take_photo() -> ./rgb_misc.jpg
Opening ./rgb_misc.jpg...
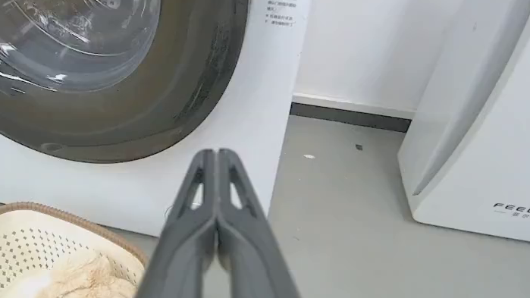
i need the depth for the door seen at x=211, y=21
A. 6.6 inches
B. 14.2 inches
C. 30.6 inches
B.
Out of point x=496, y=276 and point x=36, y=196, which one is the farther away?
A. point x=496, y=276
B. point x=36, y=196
A.
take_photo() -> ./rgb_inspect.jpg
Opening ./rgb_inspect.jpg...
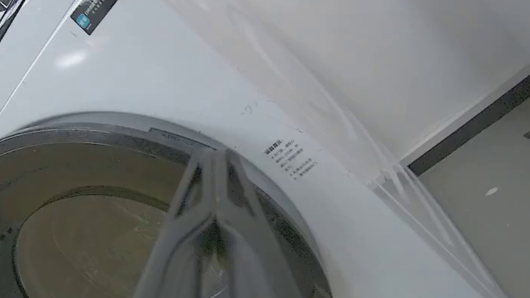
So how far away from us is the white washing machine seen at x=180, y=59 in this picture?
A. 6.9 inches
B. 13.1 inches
B.
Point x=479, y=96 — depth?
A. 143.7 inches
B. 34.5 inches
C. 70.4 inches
B.
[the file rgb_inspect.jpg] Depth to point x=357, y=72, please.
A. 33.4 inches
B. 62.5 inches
A.
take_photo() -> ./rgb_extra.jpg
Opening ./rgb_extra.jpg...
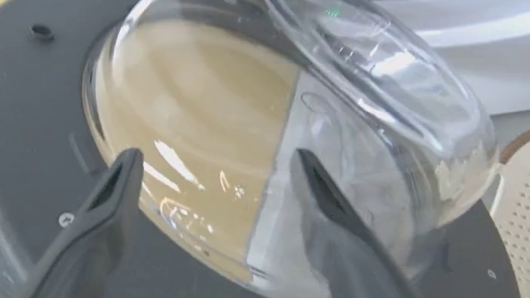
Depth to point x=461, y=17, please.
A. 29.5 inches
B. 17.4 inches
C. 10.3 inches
B.
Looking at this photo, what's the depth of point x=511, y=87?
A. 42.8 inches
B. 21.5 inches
B.
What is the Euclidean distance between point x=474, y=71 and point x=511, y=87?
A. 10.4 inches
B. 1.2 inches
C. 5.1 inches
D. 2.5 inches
D.
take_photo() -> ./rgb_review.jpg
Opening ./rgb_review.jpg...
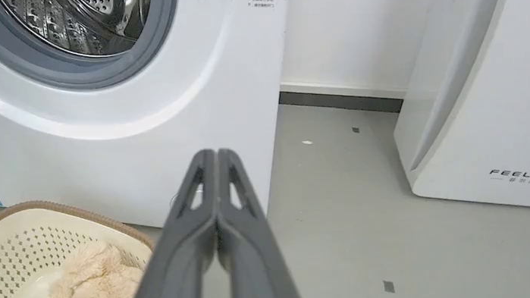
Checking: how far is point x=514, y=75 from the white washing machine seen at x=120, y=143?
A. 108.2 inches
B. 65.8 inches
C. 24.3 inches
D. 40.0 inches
C.
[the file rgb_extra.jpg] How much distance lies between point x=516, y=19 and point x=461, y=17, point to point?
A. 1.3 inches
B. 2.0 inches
B.
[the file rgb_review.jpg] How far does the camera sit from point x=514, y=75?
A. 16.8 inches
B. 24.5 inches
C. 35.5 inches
B.
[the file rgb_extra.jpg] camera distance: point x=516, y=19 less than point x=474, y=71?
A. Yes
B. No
A.
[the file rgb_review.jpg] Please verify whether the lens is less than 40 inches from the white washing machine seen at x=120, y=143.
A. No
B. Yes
B.
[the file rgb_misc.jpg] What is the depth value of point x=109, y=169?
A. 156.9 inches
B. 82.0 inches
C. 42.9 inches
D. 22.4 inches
D.
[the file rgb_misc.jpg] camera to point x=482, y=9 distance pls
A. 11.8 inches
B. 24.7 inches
B.
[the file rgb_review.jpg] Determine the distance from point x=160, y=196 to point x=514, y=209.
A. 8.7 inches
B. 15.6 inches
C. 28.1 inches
C.
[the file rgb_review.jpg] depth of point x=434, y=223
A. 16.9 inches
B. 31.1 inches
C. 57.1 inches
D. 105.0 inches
B.
